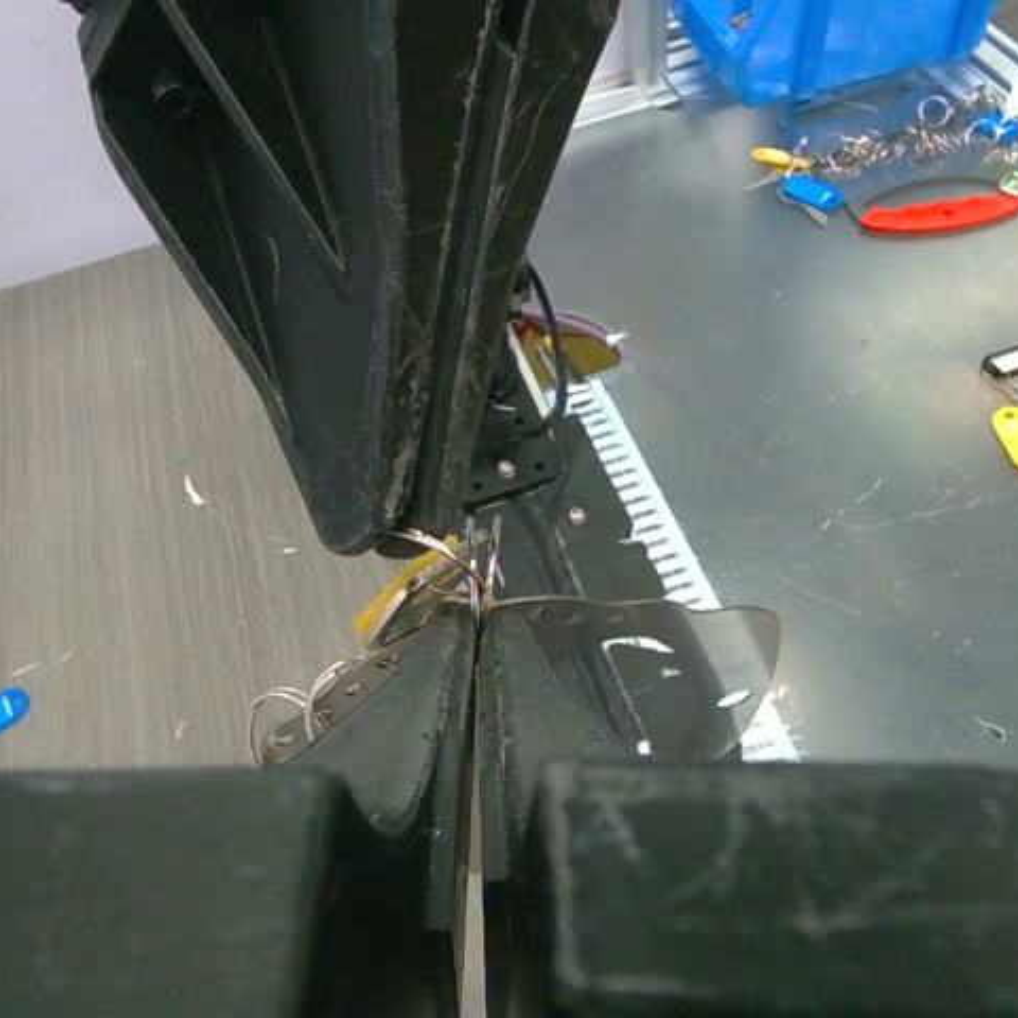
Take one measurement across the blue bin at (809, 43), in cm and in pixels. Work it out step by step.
Physical span ≈ 22.6 cm
Edge pixels: (700, 53), (970, 53)
Span in the image = 970 - 700 = 270 px
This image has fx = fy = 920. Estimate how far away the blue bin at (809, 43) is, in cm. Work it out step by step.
Distance = focal length × physical span / span in the image = 920 × 22.6 / 270 = 77.0 cm
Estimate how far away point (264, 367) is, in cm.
13.2
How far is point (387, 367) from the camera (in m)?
0.114
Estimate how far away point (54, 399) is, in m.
0.678
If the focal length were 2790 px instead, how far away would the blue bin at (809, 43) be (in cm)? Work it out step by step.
Distance = focal length × physical span / span in the image = 2790 × 22.6 / 270 = 233.5 cm
